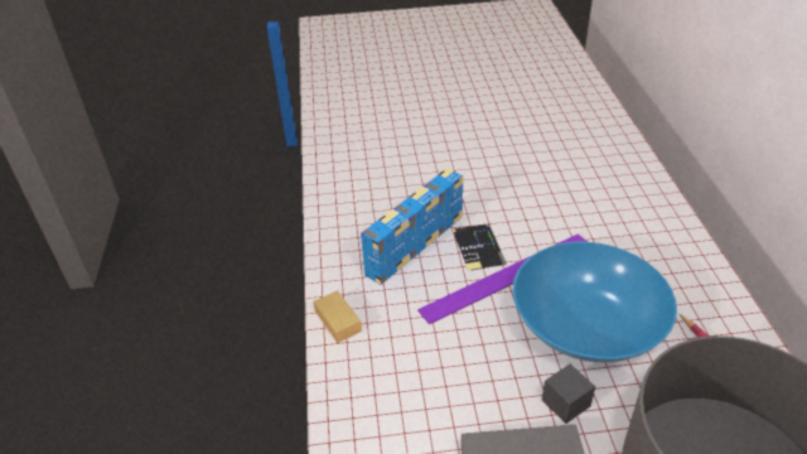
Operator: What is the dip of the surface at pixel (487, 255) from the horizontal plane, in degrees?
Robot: 0
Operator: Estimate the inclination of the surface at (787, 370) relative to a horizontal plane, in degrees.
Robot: 90
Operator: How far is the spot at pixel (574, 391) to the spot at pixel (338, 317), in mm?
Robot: 288
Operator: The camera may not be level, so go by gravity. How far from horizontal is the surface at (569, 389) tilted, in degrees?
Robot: 0
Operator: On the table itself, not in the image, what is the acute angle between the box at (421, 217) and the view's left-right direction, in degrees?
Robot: 49
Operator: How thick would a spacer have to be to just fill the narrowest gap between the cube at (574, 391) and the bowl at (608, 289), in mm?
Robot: 8
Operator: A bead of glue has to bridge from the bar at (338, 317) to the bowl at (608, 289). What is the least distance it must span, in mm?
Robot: 183
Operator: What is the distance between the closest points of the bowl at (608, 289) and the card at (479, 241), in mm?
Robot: 63
